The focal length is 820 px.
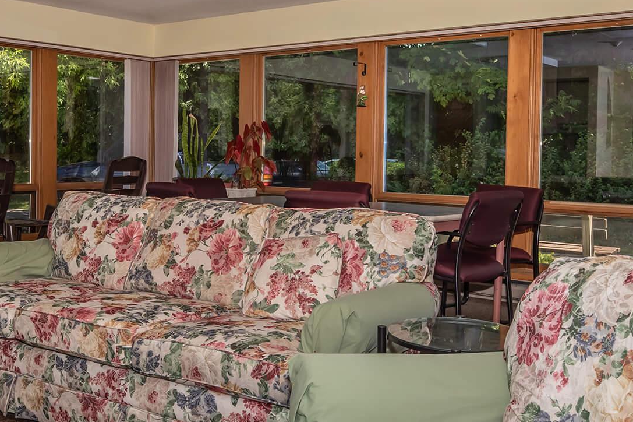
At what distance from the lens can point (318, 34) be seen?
740cm

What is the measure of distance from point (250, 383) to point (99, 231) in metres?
1.68

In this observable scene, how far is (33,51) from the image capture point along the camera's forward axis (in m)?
7.58

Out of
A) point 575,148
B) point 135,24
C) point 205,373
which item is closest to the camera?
point 205,373

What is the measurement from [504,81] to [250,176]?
2.17 meters

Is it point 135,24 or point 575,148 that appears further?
point 135,24

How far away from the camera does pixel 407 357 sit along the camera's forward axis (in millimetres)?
2074

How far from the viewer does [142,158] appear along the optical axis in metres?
7.82

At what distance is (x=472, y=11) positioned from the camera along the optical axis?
21.4 feet

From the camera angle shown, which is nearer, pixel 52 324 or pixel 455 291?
pixel 52 324

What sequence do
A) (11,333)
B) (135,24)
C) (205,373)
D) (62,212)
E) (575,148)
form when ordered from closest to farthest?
1. (205,373)
2. (11,333)
3. (62,212)
4. (575,148)
5. (135,24)

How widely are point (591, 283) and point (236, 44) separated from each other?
652 centimetres

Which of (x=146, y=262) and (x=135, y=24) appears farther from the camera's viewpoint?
(x=135, y=24)

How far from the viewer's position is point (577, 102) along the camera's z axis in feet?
20.7

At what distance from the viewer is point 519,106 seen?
21.4ft

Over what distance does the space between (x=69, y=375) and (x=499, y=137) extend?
4.46 metres

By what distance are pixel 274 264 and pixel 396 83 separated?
4226 mm

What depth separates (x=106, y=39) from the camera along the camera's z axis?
8064mm

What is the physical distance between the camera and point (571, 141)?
20.9 ft

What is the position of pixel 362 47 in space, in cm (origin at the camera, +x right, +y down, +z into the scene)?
(40, -145, 734)

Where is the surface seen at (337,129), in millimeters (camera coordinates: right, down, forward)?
(182, -757, 7624)

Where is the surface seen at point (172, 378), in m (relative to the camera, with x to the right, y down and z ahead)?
(-0.51, 0.59, 2.86)

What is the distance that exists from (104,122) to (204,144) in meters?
1.05
